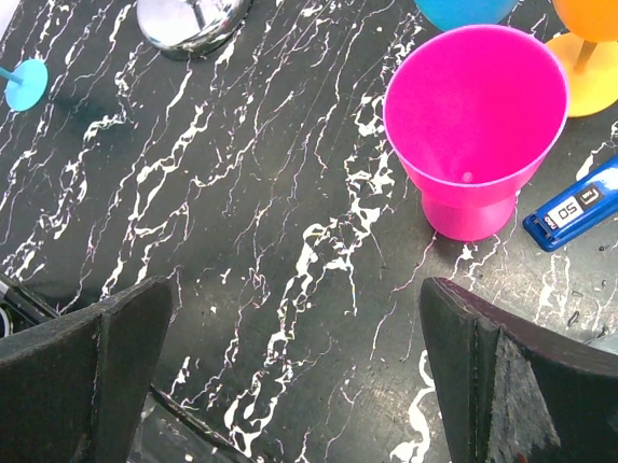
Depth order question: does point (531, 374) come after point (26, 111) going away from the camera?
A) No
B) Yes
A
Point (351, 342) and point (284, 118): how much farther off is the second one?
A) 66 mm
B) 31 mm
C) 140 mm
A
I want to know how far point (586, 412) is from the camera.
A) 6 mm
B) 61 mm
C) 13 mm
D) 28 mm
B
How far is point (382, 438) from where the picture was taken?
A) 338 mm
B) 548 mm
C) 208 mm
A
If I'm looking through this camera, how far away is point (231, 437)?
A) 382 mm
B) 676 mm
A
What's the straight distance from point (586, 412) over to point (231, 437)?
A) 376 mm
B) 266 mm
A
